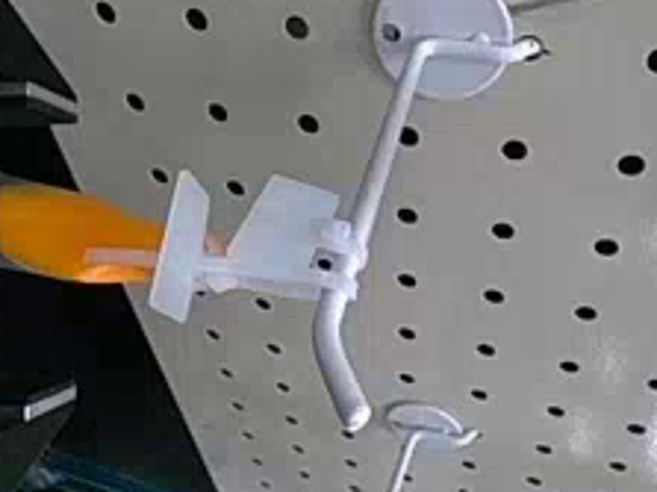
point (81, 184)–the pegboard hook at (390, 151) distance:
6.3 inches
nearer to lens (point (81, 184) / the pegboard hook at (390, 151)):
The pegboard hook at (390, 151)
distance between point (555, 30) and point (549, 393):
5.6 inches
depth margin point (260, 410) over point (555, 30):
6.9 inches
